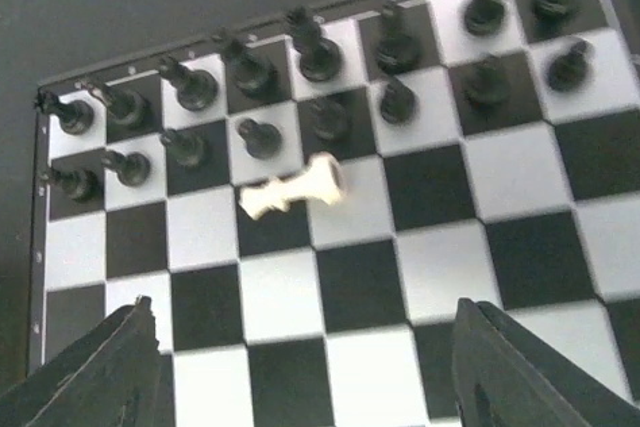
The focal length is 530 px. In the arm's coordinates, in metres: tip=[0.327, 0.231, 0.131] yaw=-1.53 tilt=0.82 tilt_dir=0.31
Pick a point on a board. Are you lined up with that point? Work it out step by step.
Board: pixel (555, 207)
Spot straight below the gripper: (382, 330)
Gap right in the image ≈ 0.063 m
Gap up in the image ≈ 0.040 m
Image right, in the arm's axes = (cos(yaw), sin(yaw)) = (cos(-1.53), sin(-1.53)) = (0.041, -0.999)
Image up, in the arm's axes = (-sin(yaw), cos(yaw)) = (0.999, 0.041)
Move = gap right × image right + gap up × image up = 0.063 × (0.041, -0.999) + 0.040 × (0.999, 0.041) = (0.043, -0.061) m
New position = tip + move = (0.327, 0.231) + (0.043, -0.061) = (0.370, 0.170) m
Length of the move = √(0.043² + (-0.061)²) = 0.075 m
Lined up (within 0.02 m)? 0.075 ≥ 0.02, so no
